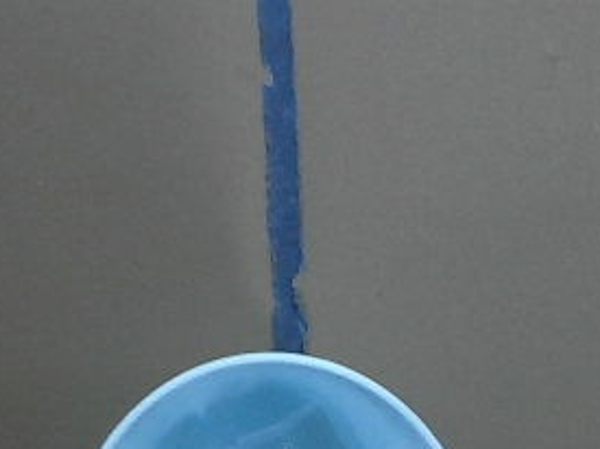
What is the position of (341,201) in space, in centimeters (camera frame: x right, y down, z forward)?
(1.1, -0.7, 28.5)

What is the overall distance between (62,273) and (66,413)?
0.122 ft

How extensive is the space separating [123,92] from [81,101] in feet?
0.039

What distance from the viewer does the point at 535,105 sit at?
292 millimetres

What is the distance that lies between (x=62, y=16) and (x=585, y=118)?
15.2 centimetres

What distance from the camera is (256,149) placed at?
283 millimetres

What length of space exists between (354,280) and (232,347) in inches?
1.51

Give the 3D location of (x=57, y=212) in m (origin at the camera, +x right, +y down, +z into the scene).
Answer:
(-0.067, -0.003, 0.276)

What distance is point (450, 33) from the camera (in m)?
0.291

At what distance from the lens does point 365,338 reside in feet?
0.928

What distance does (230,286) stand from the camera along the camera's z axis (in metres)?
0.280

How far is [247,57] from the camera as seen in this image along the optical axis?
11.19 inches

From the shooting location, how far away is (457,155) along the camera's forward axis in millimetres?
289

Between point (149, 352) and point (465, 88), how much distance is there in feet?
0.379

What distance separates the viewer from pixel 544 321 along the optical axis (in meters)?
0.288

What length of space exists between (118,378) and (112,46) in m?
0.092

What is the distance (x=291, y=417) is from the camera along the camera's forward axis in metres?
0.266

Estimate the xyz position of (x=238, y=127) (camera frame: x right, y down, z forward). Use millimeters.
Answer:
(-17, -27, 283)
